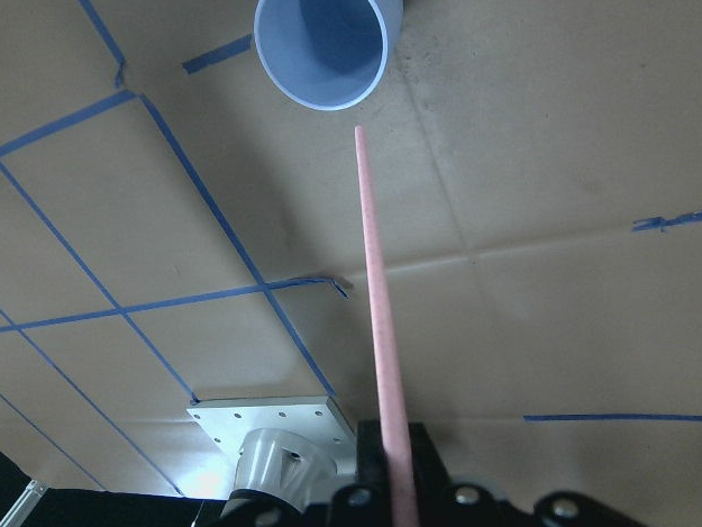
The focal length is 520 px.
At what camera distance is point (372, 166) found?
1.485 feet

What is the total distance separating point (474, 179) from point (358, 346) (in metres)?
0.26

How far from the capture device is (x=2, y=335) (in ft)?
2.77

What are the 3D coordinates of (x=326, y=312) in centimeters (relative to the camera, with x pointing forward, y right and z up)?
(58.9, -2.8, -5.6)

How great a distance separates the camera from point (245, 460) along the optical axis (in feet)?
2.48

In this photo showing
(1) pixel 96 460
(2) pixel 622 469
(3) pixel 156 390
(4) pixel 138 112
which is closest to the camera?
(4) pixel 138 112

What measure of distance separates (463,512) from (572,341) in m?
0.45

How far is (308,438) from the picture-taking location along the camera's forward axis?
75.5 centimetres

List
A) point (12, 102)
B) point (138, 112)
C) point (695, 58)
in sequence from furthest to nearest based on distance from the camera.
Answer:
point (12, 102)
point (138, 112)
point (695, 58)

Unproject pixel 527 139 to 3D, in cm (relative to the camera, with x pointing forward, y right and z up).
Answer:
(39.9, 13.6, 9.6)

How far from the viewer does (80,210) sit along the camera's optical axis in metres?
0.60

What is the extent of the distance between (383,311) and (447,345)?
0.41 meters

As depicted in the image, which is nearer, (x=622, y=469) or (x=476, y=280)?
(x=476, y=280)

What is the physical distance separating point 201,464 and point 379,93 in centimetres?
78.5

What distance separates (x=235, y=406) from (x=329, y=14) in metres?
0.57

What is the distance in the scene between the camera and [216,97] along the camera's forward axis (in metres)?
0.45

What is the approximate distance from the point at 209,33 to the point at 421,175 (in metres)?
0.21

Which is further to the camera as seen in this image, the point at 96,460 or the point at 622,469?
the point at 96,460

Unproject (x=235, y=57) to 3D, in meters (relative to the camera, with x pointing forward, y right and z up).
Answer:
(0.425, -0.094, 0.168)

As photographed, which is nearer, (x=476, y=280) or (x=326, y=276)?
(x=476, y=280)

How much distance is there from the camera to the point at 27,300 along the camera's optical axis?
29.68 inches

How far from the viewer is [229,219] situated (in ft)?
1.77

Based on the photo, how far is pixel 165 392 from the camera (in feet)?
2.66
